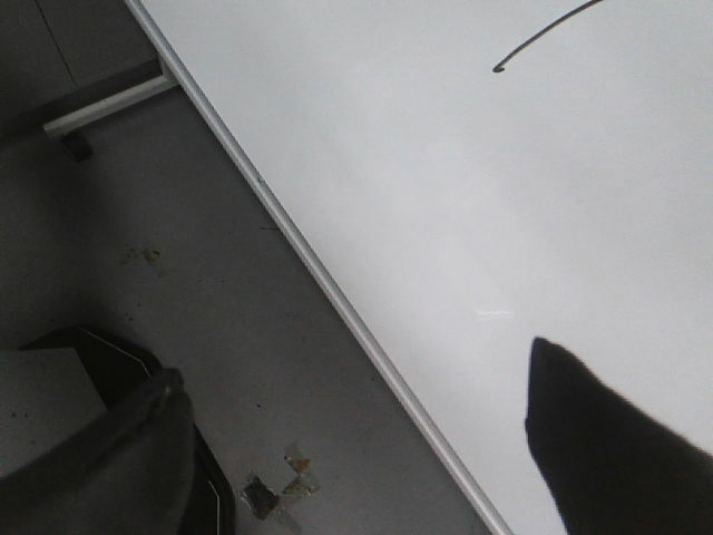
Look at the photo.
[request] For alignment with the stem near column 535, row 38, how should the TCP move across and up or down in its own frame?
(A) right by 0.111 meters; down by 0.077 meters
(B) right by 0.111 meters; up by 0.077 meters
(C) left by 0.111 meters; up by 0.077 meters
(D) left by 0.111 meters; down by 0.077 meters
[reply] B
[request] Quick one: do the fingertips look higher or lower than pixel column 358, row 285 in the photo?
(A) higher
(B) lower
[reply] B
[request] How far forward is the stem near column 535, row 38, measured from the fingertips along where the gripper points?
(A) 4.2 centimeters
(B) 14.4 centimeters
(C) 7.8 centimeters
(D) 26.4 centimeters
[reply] D
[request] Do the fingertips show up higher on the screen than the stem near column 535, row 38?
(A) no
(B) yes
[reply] A
